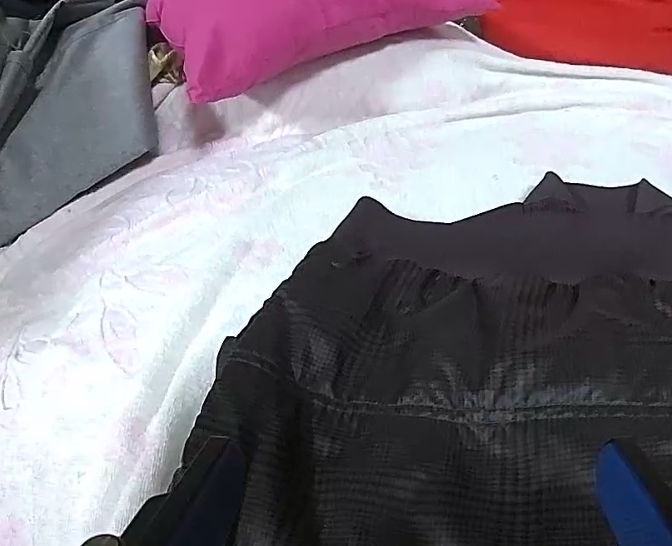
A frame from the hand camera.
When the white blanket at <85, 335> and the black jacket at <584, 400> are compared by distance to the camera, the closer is the black jacket.
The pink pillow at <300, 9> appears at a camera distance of 49.6 cm.
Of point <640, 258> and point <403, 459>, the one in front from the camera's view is point <403, 459>.
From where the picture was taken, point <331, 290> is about 29.1 cm away.
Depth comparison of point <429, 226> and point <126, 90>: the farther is point <126, 90>.
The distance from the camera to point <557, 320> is 24.0 cm.
